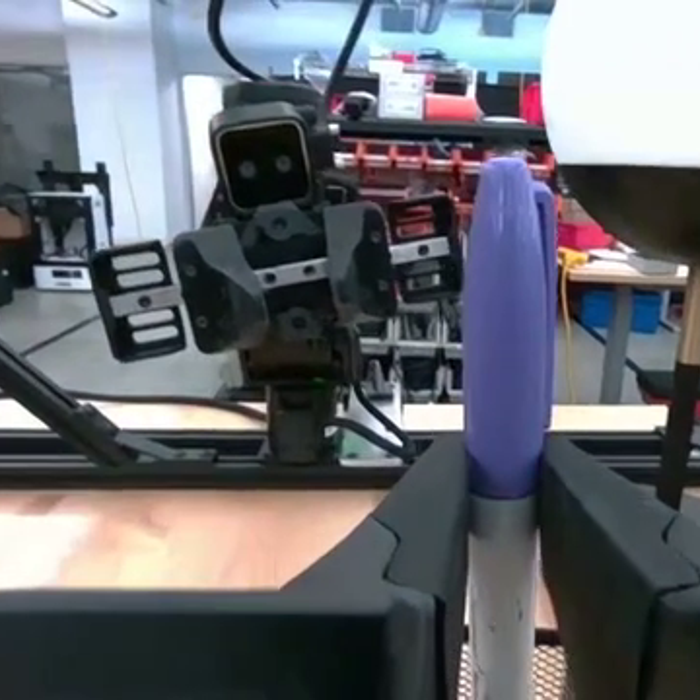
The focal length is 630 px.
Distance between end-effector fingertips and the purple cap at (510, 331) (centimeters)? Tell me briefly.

The Euclidean distance from the gripper fingertips to the purple cap at (510, 331) is 2.8 cm.

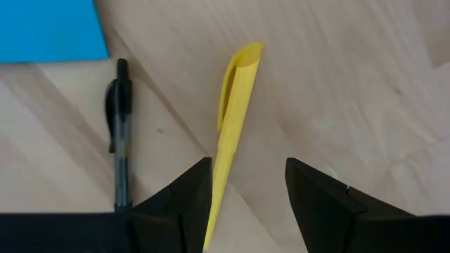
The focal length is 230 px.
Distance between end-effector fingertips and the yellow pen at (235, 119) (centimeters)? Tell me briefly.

The Euclidean distance from the gripper fingertips to the yellow pen at (235, 119) is 3.2 cm.

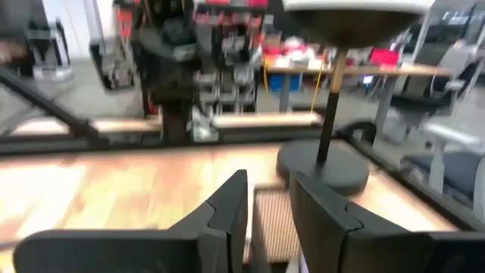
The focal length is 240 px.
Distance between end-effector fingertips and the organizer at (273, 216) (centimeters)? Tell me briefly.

The Euclidean distance from the gripper fingertips to the organizer at (273, 216) is 12.6 cm.

